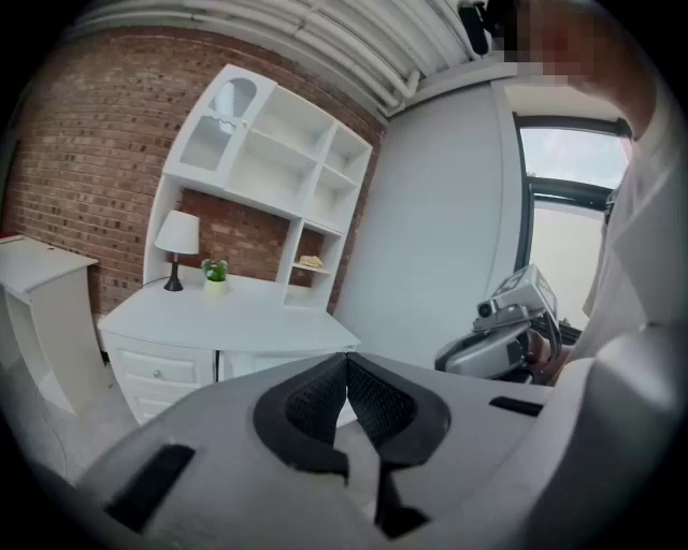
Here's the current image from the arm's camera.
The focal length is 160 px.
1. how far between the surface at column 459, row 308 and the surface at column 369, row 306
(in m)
They're about 0.628m apart.
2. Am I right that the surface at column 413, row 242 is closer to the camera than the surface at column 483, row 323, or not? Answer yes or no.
No.
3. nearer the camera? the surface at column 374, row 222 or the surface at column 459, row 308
The surface at column 459, row 308 is nearer.
